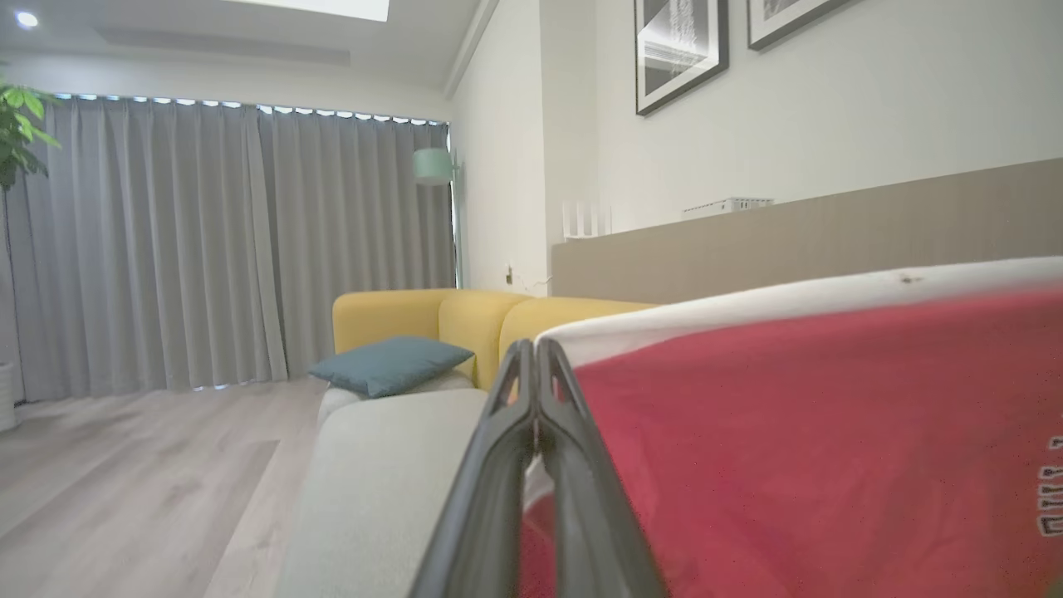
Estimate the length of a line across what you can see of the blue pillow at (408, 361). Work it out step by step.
Real span ≈ 49.0 cm
Endpoints: (332, 384), (458, 347)
Span in the image = sqrt((458 - 332)^2 + (384 - 347)^2) = 131 px
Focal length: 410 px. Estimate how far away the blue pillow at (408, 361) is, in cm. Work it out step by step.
Distance = focal length * real span / span in the image = 410 * 49.0 / 131 = 153.4 cm
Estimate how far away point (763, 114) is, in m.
1.10
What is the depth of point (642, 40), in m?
1.48
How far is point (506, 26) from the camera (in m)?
2.09
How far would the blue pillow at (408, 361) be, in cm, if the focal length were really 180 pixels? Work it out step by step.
Distance = focal length * real span / span in the image = 180 * 49.0 / 131 = 67.3 cm
